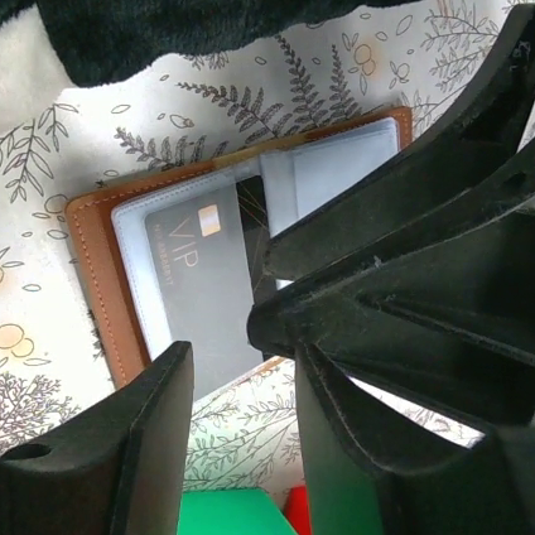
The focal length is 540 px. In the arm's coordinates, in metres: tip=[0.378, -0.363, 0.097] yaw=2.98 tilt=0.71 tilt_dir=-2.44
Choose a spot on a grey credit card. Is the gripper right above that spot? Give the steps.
Grey credit card: at (208, 234)
Going straight down, the gripper lands at: (160, 273)
Offset right in the image ≈ 0.020 m
Offset up in the image ≈ 0.012 m
Image right, in the arm's axes = (cos(yaw), sin(yaw)) = (cos(2.98), sin(2.98)) = (-0.987, 0.161)
Image up, in the arm's axes = (-sin(yaw), cos(yaw)) = (-0.161, -0.987)
Move = offset right × image right + offset up × image up = 0.020 × (-0.987, 0.161) + 0.012 × (-0.161, -0.987) = (-0.022, -0.009) m
Target = tip + move = (0.378, -0.363) + (-0.022, -0.009) = (0.356, -0.372) m
Distance to move = √((-0.022)² + (-0.009)²) = 0.024 m
Lined up (within 0.02 m)? 0.024 ≥ 0.02, so no
